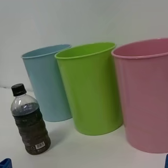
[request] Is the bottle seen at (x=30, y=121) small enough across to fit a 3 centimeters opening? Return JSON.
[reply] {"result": false}
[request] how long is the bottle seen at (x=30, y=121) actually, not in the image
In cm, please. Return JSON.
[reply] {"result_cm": 18.5}
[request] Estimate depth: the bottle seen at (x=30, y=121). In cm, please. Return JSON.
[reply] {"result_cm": 49.5}
